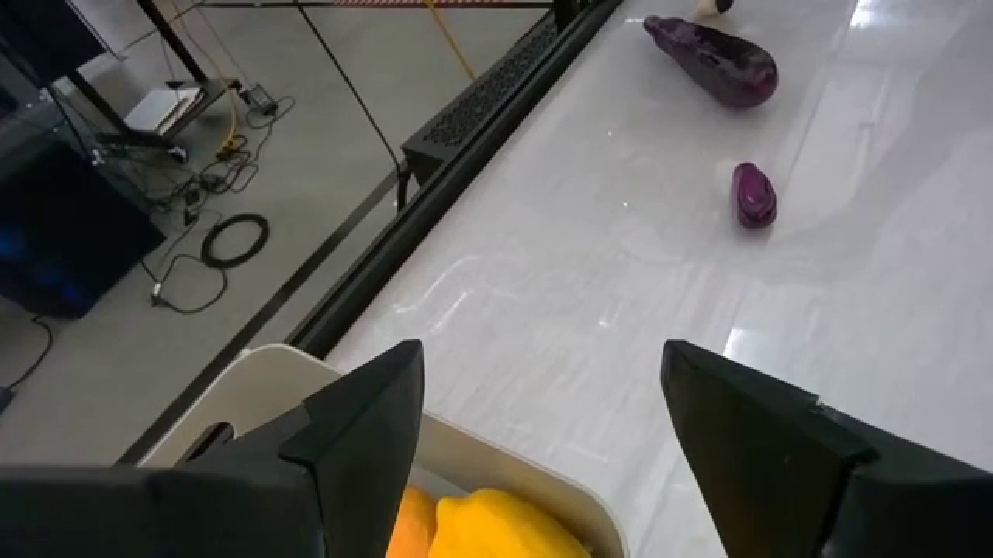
**I need to know whether the larger purple eggplant located at 730,64 is less than 20 cm from the hand's fingertips. Write 1 for yes and 0 for no.**
0

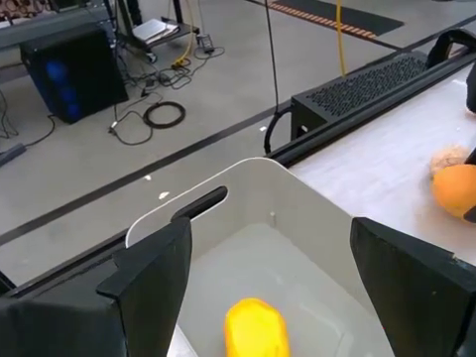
**I need to know whether the yellow fruit located at 464,183 is less than 50 cm from the hand's fingertips. Write 1 for yes and 0 for no.**
1

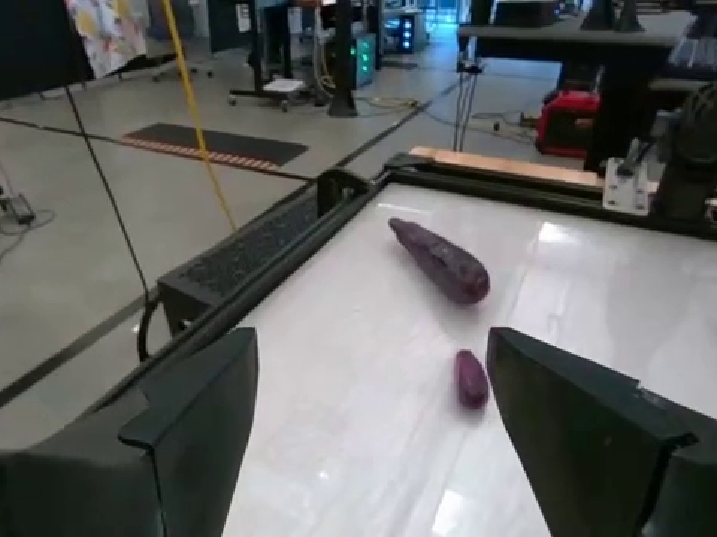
**I need to know whether the dark purple eggplant located at 450,266 is less than 72 cm from the hand's fingertips. Write 1 for yes and 0 for no.**
1

